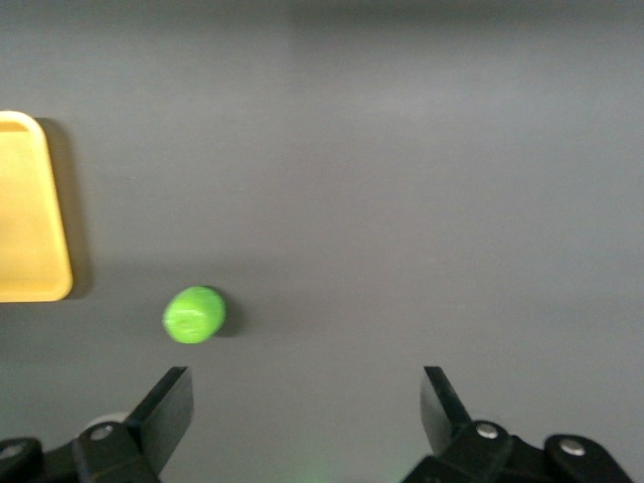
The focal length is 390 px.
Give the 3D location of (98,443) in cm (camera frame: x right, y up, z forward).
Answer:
(-6.0, -5.3, 10.2)

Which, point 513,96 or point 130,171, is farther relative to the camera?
point 130,171

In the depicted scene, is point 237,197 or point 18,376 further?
point 18,376

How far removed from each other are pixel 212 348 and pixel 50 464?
52.7 centimetres

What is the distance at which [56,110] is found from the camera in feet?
1.742

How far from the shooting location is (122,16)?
50.2 centimetres

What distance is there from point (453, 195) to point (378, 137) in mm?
133

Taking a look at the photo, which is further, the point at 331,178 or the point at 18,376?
the point at 18,376

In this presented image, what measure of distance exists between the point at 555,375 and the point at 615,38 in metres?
0.483

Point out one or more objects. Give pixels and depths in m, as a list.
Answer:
- apple (194, 315): 0.526 m

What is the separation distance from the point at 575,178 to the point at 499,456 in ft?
1.821

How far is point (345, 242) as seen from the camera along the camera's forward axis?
56.4 cm

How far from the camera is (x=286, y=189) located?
548 mm

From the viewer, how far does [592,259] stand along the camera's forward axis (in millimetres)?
561

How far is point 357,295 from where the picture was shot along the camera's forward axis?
582 mm

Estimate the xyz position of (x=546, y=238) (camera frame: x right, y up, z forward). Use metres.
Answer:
(0.320, 0.006, 0.556)

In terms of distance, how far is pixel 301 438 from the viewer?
641 millimetres

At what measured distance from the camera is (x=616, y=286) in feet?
1.871
